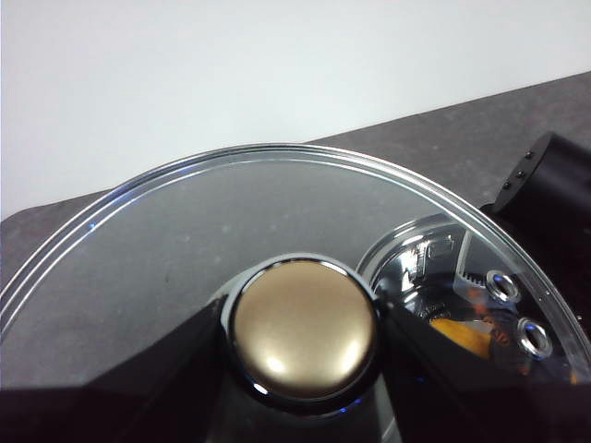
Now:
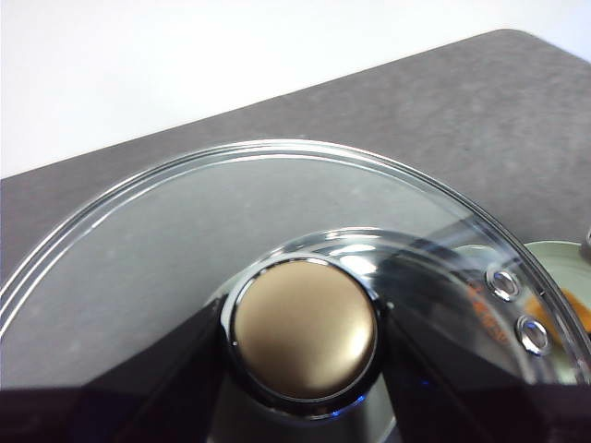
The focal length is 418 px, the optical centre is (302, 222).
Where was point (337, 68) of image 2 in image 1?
[473, 91]
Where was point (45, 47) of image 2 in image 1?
[243, 70]
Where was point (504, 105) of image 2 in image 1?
out of view
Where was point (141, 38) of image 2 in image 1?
[311, 64]
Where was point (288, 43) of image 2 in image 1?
[429, 69]
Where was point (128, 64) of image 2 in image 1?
[298, 84]
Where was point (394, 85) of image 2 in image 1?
[530, 107]
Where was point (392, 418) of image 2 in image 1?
moved
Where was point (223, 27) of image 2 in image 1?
[376, 55]
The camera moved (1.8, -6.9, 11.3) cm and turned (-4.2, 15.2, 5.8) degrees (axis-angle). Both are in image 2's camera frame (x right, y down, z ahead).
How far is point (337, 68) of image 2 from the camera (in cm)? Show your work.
In image 1: (473, 91)
Lens distortion: small
Corrected for the turn = (473, 91) rotated by (4.2, -15.2, -5.8) degrees = (342, 56)
Parallax in y = 56 - 68 = -12 px
Pixels from centre = 56 - 222 = -166 px
Depth = (focal length * move down - pixels from centre * move ahead) / parallax = (418 * (-6.9) - (-166) * 11.3) / (-12) = (-2884.2 - (-1875.8)) / (-12) = -1008.4 / (-12) = 84.0 cm
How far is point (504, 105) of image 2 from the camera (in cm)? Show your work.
In image 1: out of view, so can't triangulate
Depth by eye: about 73.6 cm
